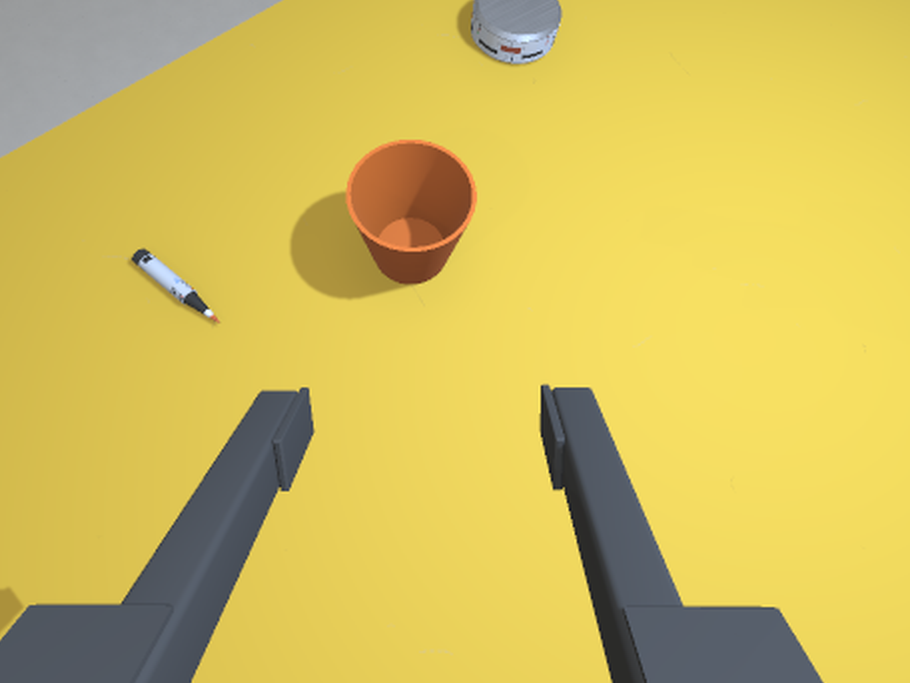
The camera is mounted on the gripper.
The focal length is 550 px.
What's the forward offset of the marker located at (170, 282) from the fingertips along the tool axis? In cm, please.
Answer: 26.5 cm.
What is the depth value of the cup located at (412, 206)? In cm, please.
Answer: 44.0 cm.
How far is the marker located at (170, 282) laterally from where the fingertips are? In cm, please.
Answer: Left by 20.8 cm.
Which way is the cup located at (412, 206) from the fingertips, left or right, and how far? In cm, please.
Answer: Left by 3.2 cm.
Work out how far the gripper fingertips are from point (298, 636). In cm, please.
Answer: 29.5 cm.
Guess how far point (126, 352) is from the lens. In cm, please.
Answer: 39.6 cm.
Quick check: fingertips to point (368, 298), along the approach axis, how far? In cm, please.
Answer: 28.4 cm.
